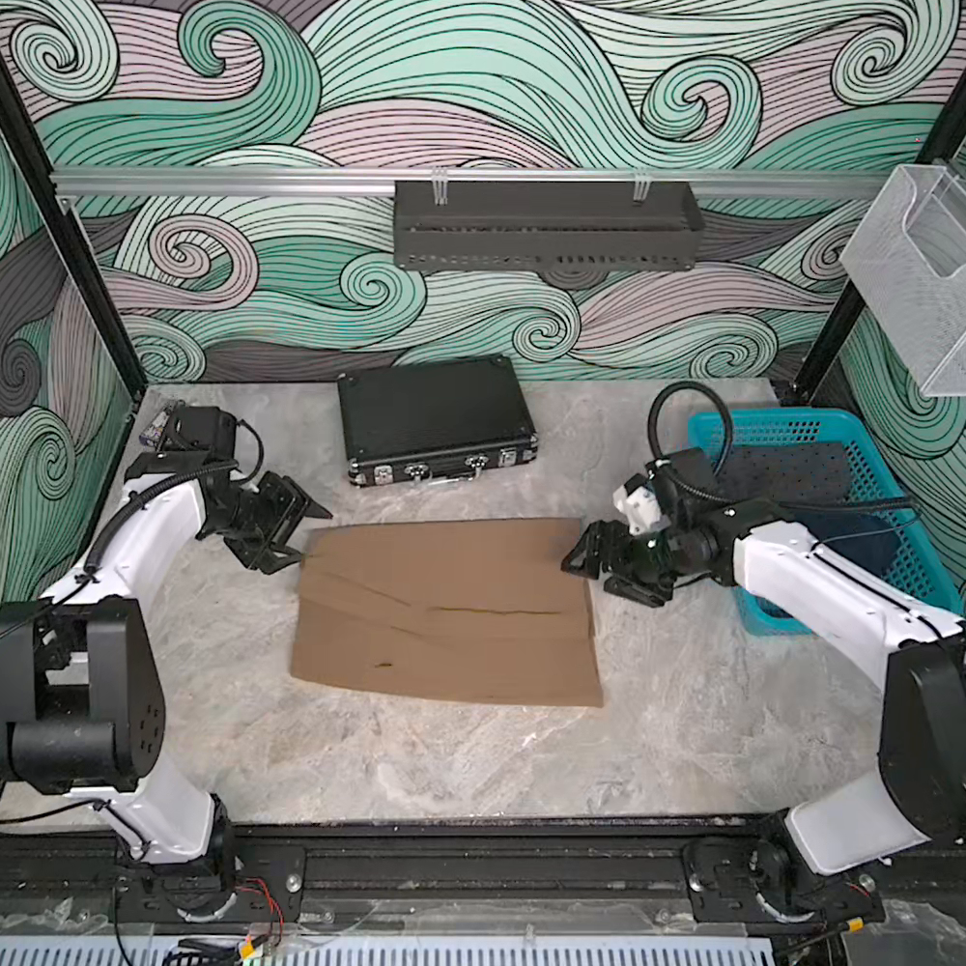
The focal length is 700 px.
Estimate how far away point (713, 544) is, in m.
0.650
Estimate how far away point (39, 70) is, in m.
0.874
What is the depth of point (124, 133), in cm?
94.3
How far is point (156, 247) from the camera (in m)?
1.072
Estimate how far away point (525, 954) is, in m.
0.714
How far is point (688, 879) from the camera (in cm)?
74.9
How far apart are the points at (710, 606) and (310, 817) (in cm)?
58.5
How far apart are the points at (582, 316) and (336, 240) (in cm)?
42.4
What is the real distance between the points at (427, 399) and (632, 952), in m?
0.778
